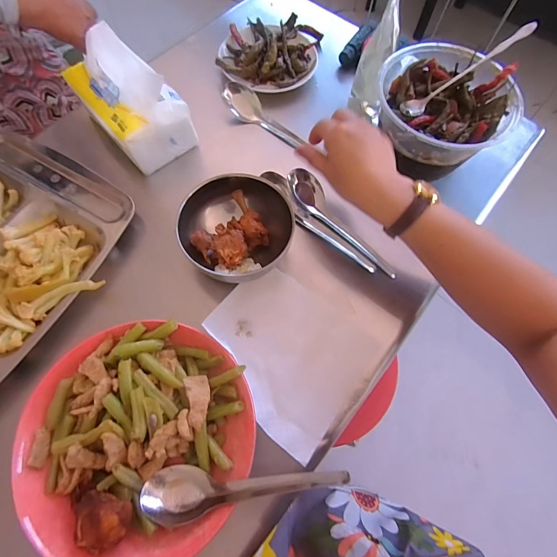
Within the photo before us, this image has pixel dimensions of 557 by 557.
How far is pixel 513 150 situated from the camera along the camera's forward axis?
46.9 cm

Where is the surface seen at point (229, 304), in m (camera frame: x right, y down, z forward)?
(-0.054, 0.028, 0.367)

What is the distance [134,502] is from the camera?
0.277 metres

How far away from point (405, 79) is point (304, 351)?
37.0 centimetres

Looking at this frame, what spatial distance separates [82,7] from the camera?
1.844 ft

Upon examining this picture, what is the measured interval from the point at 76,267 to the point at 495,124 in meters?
0.513

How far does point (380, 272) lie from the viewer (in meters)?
0.398

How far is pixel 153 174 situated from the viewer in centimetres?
43.6

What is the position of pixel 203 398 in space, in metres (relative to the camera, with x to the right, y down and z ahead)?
(-0.067, 0.107, 0.297)

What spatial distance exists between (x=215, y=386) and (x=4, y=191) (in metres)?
0.355

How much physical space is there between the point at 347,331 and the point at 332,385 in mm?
59

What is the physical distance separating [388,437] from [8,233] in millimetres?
1072

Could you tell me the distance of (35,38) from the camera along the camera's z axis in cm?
62.4

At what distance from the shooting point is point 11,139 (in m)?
0.417

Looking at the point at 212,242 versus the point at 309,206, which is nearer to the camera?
the point at 212,242

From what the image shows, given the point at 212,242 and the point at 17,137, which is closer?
the point at 212,242

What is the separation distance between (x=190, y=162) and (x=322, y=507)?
1.695ft

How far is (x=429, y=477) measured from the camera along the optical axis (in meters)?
0.967

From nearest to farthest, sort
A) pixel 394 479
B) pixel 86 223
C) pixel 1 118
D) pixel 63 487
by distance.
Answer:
pixel 63 487 → pixel 86 223 → pixel 1 118 → pixel 394 479

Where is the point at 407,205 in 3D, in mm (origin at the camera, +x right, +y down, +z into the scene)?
(121, -68, 309)

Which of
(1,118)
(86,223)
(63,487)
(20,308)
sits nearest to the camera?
(63,487)

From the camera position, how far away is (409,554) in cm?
41.4
